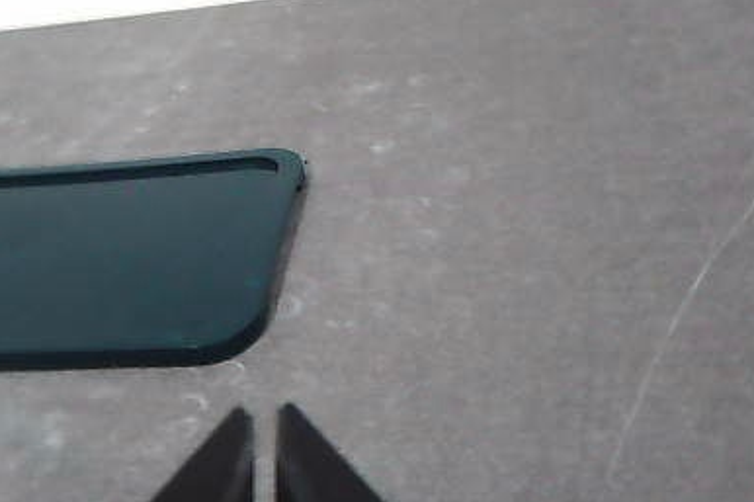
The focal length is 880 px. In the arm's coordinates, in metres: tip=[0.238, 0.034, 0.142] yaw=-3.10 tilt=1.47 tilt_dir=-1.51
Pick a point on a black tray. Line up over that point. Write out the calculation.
Black tray: at (8, 266)
Where the gripper would land: below the image
Gap right in the image ≈ -0.146 m
Gap up in the image ≈ 0.269 m
Image right, in the arm's axes = (cos(yaw), sin(yaw)) = (cos(-3.10), sin(-3.10)) = (-0.999, -0.042)
Image up, in the arm's axes = (-sin(yaw), cos(yaw)) = (0.042, -0.999)
Move = gap right × image right + gap up × image up = -0.146 × (-0.999, -0.042) + 0.269 × (0.042, -0.999) = (0.157, -0.263) m
New position = tip + move = (0.238, 0.034) + (0.157, -0.263) = (0.395, -0.229) m
Distance to move = √(0.157² + (-0.263)²) = 0.306 m
Lined up already (within 0.02 m)? 0.306 ≥ 0.02, so no
